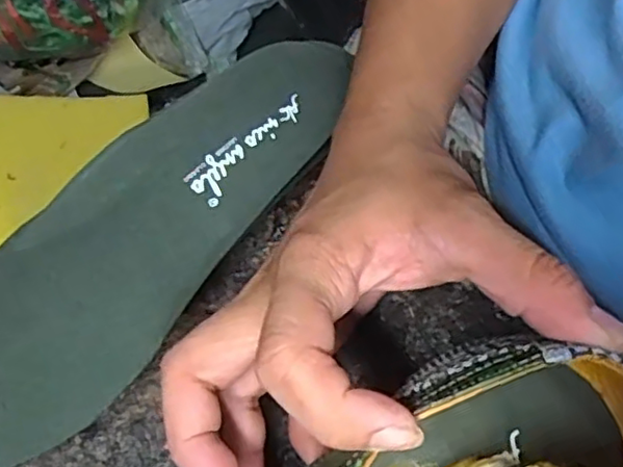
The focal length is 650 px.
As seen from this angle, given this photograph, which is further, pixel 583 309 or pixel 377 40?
pixel 377 40

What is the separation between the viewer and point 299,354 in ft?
0.60

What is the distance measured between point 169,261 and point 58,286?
2.11 inches

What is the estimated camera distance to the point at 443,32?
27.8 cm

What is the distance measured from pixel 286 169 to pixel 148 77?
0.58 metres

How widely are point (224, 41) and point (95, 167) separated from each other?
0.59m

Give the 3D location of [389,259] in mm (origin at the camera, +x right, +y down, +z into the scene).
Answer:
(26, 9, 220)

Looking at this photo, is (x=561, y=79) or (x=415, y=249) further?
(x=561, y=79)

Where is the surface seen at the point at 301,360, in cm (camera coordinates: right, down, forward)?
(-0.3, 3.6, 18.3)

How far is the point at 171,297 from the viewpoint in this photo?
289 mm

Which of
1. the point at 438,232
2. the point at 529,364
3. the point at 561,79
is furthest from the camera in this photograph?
the point at 561,79

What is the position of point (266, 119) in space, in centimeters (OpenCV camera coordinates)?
(-2.3, -5.8, 32.7)

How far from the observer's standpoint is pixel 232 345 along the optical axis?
227mm

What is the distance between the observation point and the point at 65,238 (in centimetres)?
30.5

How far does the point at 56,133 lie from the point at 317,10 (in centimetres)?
39.2

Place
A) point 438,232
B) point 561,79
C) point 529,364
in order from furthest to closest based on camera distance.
1. point 561,79
2. point 438,232
3. point 529,364

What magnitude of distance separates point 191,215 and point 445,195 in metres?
0.13

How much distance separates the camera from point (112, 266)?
0.980ft

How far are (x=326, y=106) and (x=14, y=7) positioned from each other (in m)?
0.53

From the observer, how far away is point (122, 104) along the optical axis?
76.2cm

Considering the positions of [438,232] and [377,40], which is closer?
[438,232]

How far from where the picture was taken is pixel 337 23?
879 mm

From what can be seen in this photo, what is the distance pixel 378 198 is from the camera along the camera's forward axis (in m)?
0.22
